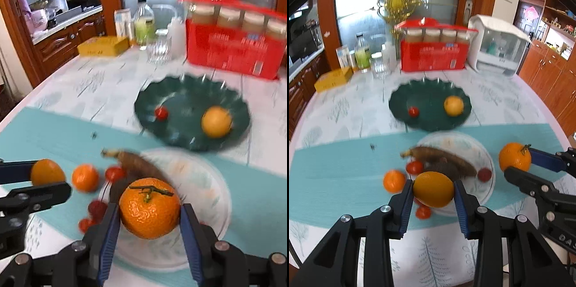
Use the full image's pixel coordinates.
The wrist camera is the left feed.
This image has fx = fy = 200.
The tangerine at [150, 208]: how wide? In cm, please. Edge to edge, the tangerine at [150, 208] spans 3.7 cm.
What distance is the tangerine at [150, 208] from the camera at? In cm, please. Seen from the camera, the tangerine at [150, 208] lies at a depth of 10.7 cm.
